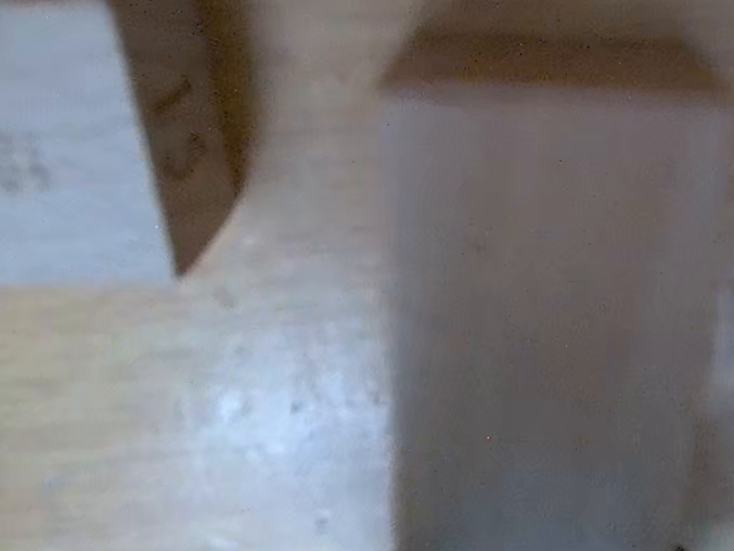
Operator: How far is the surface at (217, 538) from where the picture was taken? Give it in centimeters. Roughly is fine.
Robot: 11 centimeters.
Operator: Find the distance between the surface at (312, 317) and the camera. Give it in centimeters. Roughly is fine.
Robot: 9 centimeters.
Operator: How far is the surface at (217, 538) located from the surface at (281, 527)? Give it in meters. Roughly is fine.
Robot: 0.01 meters.
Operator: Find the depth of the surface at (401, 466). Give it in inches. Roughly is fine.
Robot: 3 inches.
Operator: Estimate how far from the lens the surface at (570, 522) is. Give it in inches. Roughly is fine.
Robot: 3 inches.
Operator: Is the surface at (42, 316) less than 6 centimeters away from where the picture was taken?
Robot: No.
